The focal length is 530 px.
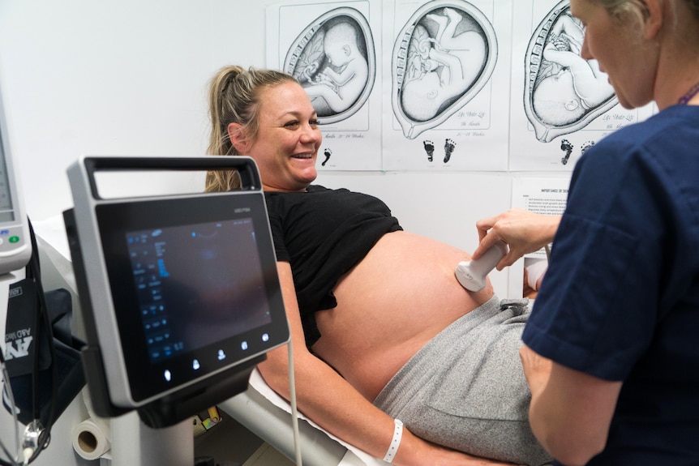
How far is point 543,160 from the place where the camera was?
1611 millimetres

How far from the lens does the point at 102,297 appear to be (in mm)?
519

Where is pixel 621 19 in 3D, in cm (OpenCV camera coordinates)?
(29, -23, 57)

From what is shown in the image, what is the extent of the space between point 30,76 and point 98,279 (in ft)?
2.74

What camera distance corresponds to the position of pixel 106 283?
515 millimetres

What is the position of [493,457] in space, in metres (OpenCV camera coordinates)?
(0.26, 0.40, 0.96)

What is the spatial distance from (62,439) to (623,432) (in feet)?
3.75

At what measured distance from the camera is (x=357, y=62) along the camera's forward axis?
171 cm

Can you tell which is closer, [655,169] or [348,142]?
[655,169]

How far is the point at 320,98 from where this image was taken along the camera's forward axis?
176cm

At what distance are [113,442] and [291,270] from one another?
1.57 ft

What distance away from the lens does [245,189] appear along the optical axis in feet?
2.32

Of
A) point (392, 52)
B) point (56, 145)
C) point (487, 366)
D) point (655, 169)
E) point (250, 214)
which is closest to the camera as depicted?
point (655, 169)

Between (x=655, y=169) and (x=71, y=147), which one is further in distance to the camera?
(x=71, y=147)

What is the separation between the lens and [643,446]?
581 mm

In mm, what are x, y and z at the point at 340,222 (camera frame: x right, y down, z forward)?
(-20, -25, 1278)

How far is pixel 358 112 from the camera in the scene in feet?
5.68

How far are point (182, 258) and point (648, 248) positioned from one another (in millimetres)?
474

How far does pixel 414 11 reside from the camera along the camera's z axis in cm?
165

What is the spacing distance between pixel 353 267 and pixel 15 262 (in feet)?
2.25

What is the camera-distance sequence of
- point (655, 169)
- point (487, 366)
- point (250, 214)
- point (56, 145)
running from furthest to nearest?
point (56, 145)
point (487, 366)
point (250, 214)
point (655, 169)

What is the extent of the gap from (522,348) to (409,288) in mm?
355
